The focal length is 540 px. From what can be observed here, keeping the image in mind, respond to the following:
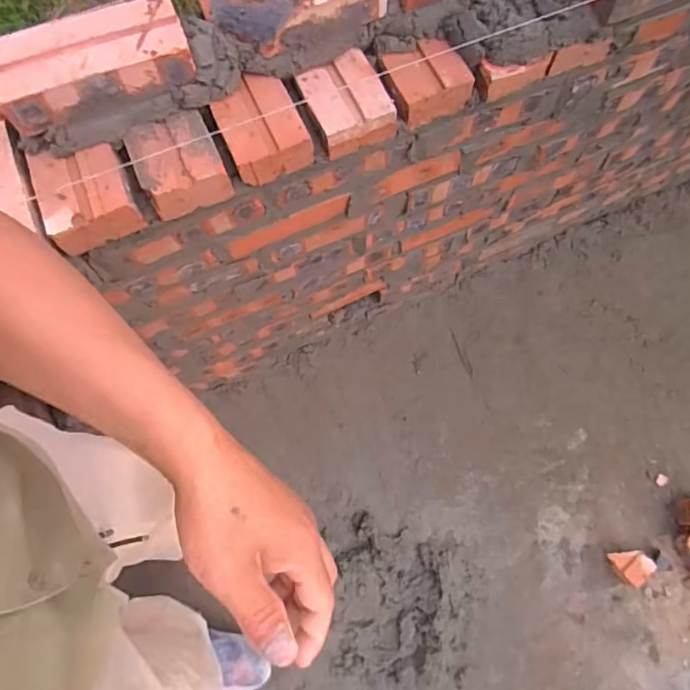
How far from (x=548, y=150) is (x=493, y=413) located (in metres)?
0.601

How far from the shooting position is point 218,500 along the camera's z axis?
316mm

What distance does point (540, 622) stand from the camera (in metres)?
1.149

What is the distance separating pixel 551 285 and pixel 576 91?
25.01 inches

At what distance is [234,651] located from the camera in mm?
1088

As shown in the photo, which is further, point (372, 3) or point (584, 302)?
point (584, 302)

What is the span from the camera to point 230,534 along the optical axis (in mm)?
313

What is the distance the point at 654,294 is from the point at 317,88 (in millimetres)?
1052

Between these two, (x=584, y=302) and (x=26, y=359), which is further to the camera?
(x=584, y=302)

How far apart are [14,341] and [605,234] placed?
1.350 metres

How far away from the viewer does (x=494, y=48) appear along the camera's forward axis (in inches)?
24.50

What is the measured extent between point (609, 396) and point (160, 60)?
1.136m

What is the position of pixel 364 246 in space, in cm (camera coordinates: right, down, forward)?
(3.4, -17.1, 92.7)

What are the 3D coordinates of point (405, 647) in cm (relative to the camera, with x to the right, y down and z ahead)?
(12.1, 59.1, 111.3)

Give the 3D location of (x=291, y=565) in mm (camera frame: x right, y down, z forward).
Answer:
(-31, 128, 331)

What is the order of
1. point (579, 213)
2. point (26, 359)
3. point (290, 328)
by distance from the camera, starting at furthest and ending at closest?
point (579, 213) → point (290, 328) → point (26, 359)

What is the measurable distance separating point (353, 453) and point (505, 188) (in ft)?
2.150

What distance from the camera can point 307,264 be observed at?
908 mm

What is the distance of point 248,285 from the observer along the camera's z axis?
877 mm

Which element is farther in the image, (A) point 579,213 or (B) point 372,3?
(A) point 579,213

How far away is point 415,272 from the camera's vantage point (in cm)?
114.6

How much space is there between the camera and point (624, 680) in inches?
43.65

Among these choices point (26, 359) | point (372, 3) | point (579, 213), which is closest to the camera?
point (26, 359)
